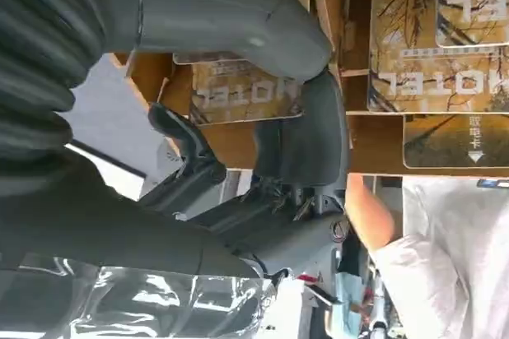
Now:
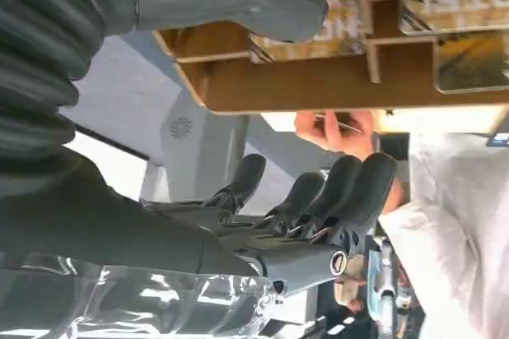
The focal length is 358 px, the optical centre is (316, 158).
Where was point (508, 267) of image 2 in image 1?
[498, 308]
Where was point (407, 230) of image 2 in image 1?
[398, 266]
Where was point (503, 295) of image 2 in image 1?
[492, 337]
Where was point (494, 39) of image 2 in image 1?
[460, 118]
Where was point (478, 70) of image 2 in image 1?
[443, 149]
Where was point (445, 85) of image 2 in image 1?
[411, 161]
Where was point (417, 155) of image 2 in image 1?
[410, 188]
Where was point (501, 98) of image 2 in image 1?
[471, 173]
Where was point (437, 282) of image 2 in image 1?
[426, 321]
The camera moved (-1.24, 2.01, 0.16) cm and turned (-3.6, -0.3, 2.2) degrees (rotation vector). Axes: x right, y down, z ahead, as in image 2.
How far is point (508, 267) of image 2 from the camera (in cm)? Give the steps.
Match in image 1: (498, 308)
Lens distortion: small
Corrected for the turn = (498, 308) rotated by (3.6, 0.3, -2.2) degrees = (501, 276)
Shift in y = 276 − 267 = 9 px, too small to triangulate
Depth by eye ≈ 75.9 cm
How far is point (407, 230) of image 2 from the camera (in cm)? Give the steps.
Match in image 1: (398, 266)
Lens distortion: small
Corrected for the turn = (398, 266) rotated by (3.6, 0.3, -2.2) degrees = (402, 239)
Shift in y = 239 − 230 = 9 px, too small to triangulate
Depth by eye ≈ 75.2 cm
